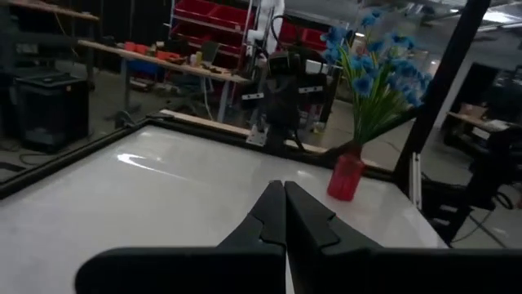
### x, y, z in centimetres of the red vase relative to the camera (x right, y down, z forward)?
(18.5, 4.5, 57.0)

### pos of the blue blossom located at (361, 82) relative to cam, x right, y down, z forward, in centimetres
(16.6, -11.2, 44.1)

